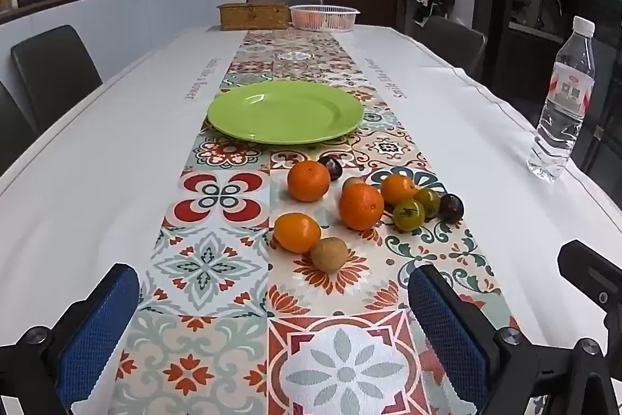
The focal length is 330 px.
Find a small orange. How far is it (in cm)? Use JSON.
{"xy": [296, 231], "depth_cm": 25.2}
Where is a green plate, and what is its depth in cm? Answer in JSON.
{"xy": [284, 113], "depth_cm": 47.9}
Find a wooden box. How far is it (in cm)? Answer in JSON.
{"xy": [237, 16], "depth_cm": 111.9}
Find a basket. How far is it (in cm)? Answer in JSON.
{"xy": [311, 16], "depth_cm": 109.4}
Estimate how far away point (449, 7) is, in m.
1.867
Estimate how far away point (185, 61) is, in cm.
78.2
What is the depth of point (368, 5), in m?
2.327
